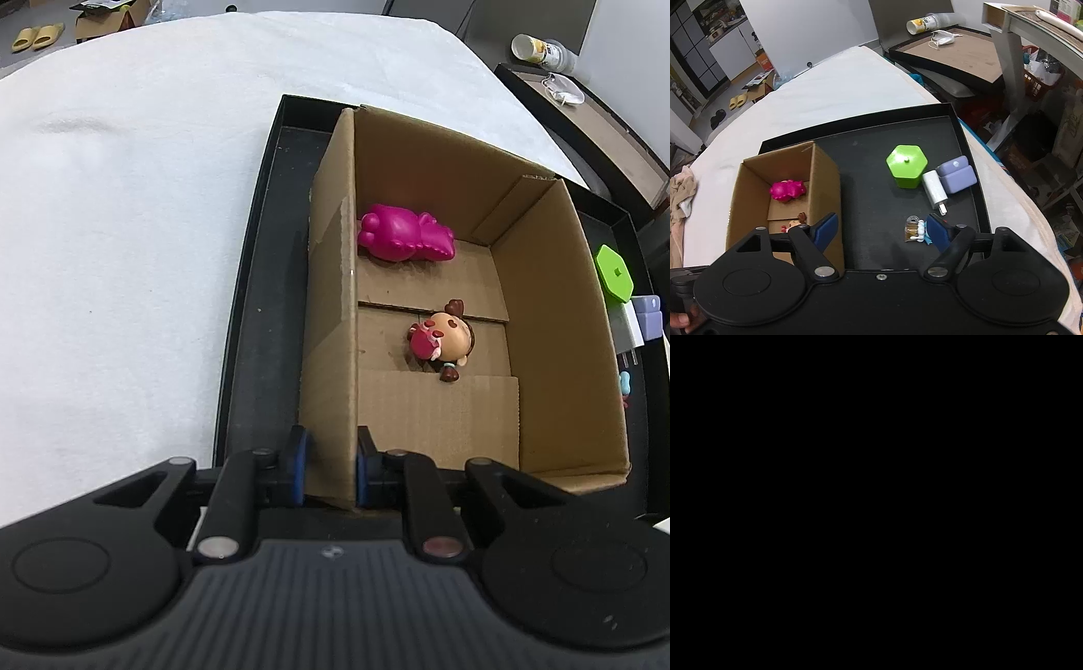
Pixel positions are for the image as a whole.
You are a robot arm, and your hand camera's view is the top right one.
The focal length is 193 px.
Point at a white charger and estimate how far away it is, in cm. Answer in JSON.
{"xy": [935, 189], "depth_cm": 25.3}
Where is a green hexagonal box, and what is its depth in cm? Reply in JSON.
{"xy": [906, 169], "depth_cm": 26.1}
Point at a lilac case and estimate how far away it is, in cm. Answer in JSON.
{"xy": [956, 174], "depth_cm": 25.0}
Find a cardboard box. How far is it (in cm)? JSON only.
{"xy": [747, 180], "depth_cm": 26.8}
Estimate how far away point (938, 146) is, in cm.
32.1
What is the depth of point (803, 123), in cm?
42.7
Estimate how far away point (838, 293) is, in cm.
4.7
